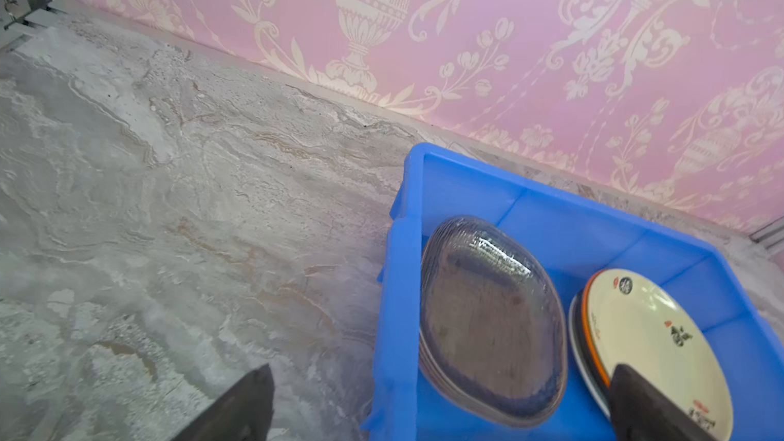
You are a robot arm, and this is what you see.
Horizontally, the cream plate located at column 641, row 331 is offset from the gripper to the right.
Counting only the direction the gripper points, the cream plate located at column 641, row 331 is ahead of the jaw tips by 0.186 meters.
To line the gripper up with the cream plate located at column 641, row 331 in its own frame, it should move 0.201 meters to the right and 0.188 meters down.
